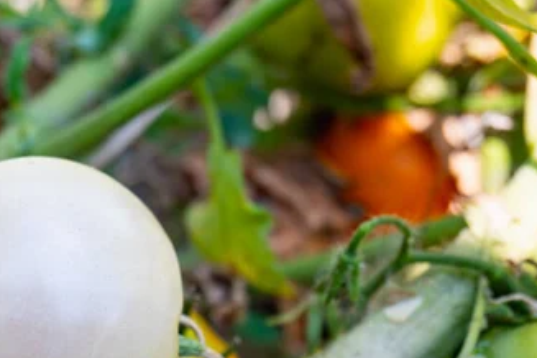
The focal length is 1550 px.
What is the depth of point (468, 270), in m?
0.38
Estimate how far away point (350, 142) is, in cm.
54.4
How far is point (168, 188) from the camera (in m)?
0.55
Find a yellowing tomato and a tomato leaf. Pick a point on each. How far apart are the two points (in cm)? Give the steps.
Yellowing tomato: at (28, 325), depth ~ 29.9 cm
Tomato leaf: at (234, 217), depth ~ 44.7 cm
Offset across the image ~ 5.0 cm
Depth offset = 44.7 - 29.9 = 14.8 cm
Straight-line distance = sqrt(offset across the image**2 + depth offset**2) = sqrt(5.0**2 + 14.8**2) = 15.6 cm
